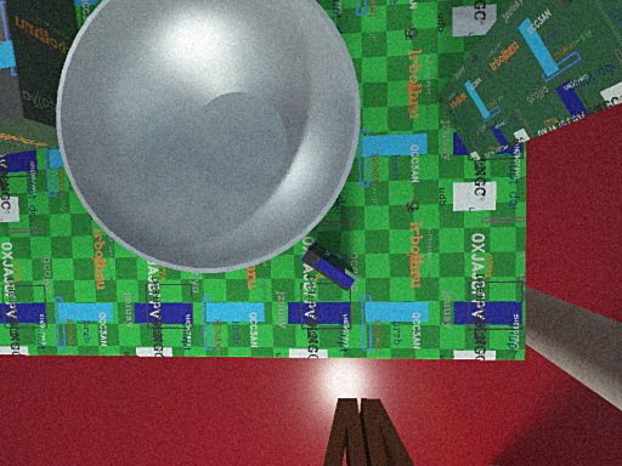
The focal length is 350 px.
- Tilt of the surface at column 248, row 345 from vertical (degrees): 90
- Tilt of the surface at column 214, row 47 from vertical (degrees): 51
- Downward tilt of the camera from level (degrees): 84
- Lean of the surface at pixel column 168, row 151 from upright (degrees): 58
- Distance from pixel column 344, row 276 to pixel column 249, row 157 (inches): 6
